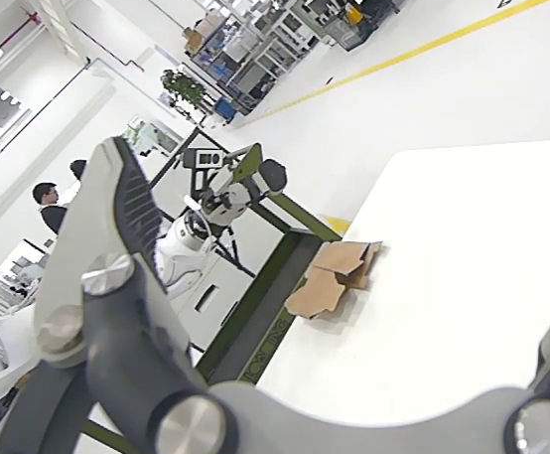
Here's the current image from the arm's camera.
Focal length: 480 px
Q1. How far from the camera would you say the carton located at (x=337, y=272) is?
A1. The camera is 0.76 metres from the carton located at (x=337, y=272).

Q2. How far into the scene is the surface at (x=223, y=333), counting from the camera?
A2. 1.43 metres.

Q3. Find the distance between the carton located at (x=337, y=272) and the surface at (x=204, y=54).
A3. The distance is about 3.82 metres.

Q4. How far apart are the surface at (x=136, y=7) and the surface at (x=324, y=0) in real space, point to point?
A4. Just about 1.91 metres.

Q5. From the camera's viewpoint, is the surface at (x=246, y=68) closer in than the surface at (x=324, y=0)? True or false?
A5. false

